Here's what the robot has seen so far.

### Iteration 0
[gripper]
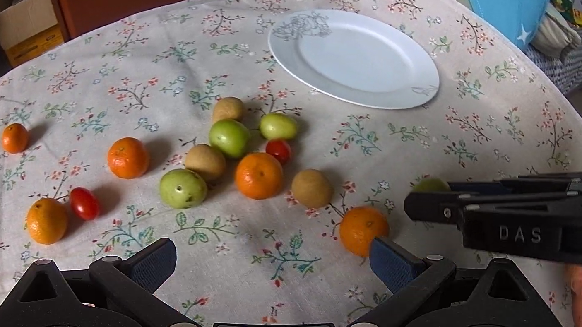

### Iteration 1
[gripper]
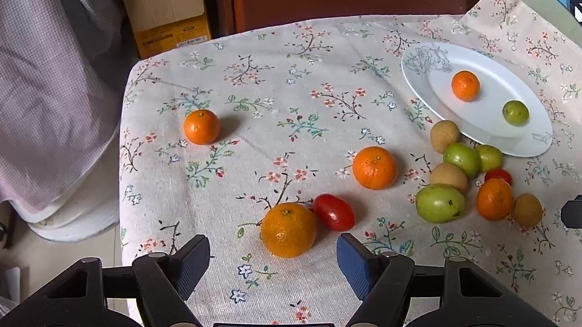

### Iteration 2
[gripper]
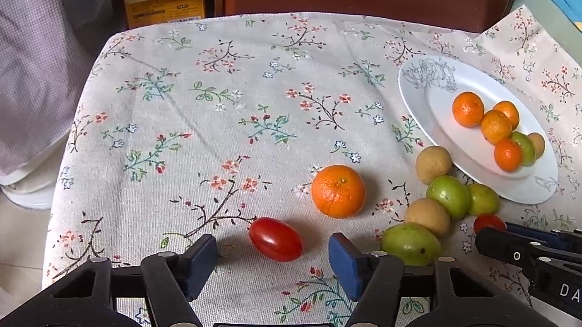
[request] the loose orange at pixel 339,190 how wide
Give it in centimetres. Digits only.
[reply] 3.3
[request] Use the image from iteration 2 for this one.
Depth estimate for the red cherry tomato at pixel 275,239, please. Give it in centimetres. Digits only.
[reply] 15.7
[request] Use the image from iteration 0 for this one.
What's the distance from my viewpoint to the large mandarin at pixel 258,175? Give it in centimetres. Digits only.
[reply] 20.7
